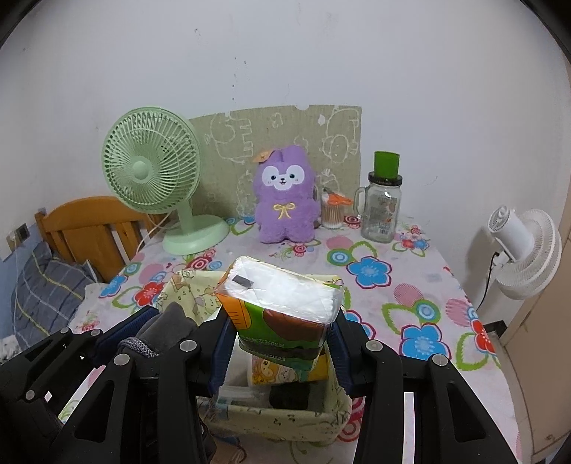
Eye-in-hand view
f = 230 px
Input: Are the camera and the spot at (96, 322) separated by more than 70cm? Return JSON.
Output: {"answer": false}
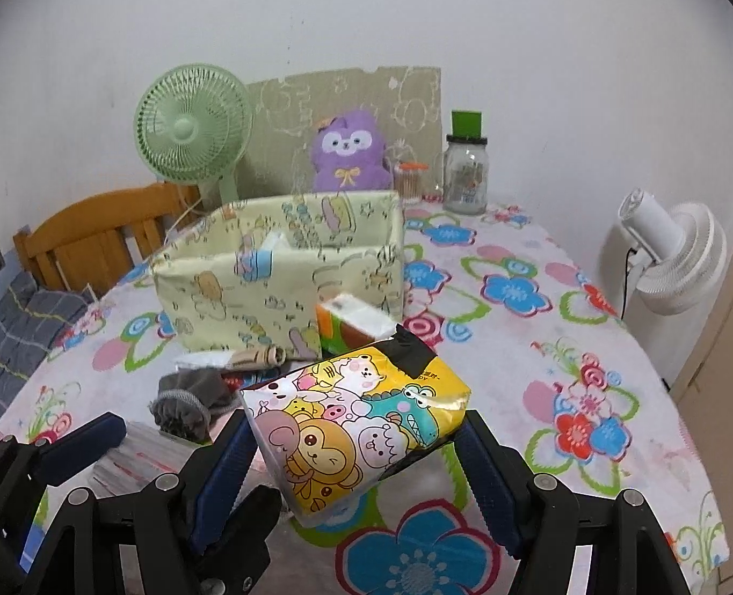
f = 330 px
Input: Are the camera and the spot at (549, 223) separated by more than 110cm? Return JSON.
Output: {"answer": false}
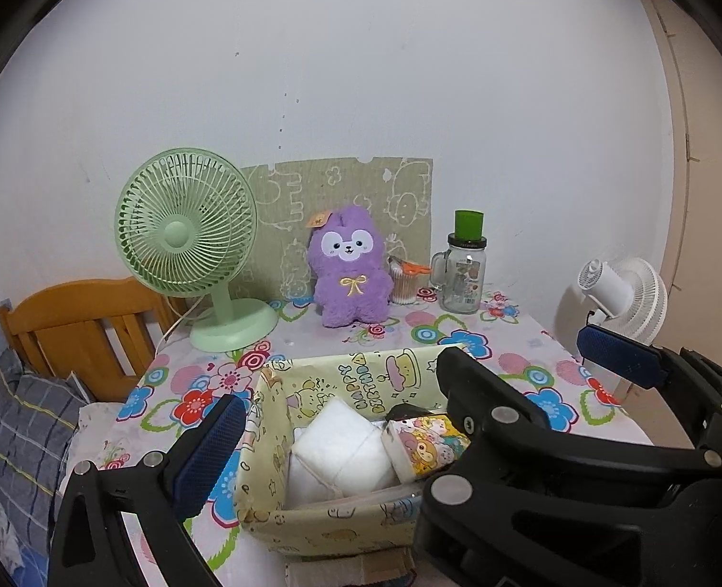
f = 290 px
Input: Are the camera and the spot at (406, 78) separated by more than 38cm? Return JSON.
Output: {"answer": true}
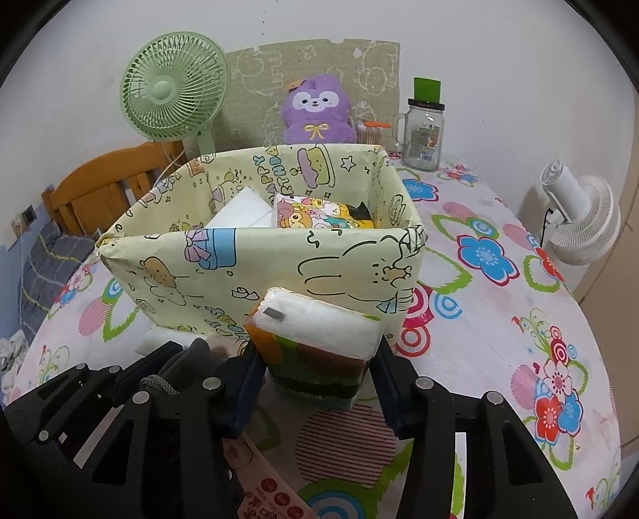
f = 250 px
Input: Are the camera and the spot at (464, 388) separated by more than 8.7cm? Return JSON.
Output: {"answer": true}
